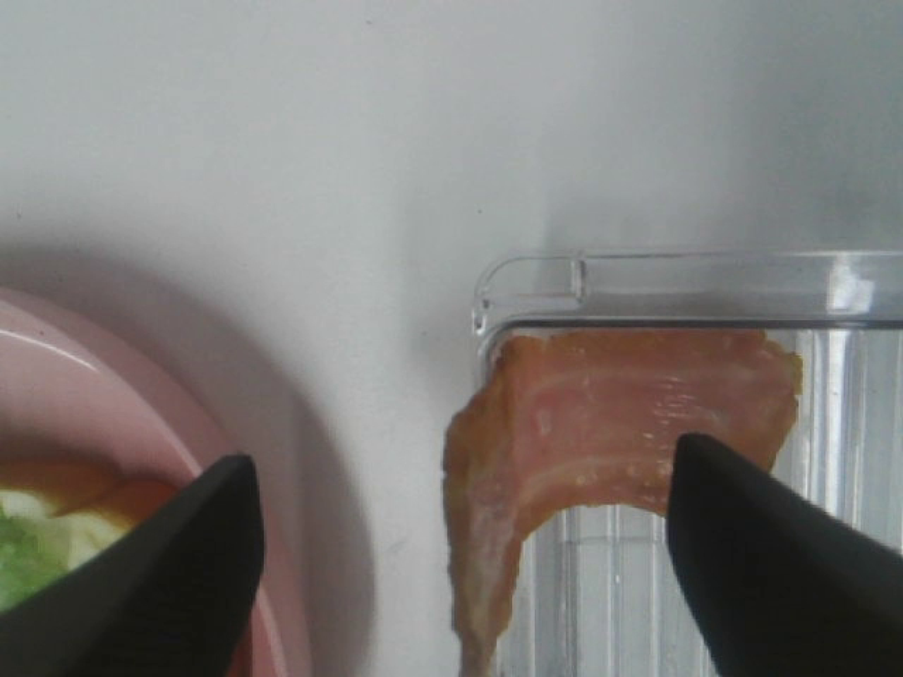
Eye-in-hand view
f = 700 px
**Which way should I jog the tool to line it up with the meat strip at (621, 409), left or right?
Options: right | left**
right

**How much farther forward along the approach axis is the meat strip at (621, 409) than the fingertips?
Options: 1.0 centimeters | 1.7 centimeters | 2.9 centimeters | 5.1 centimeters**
5.1 centimeters

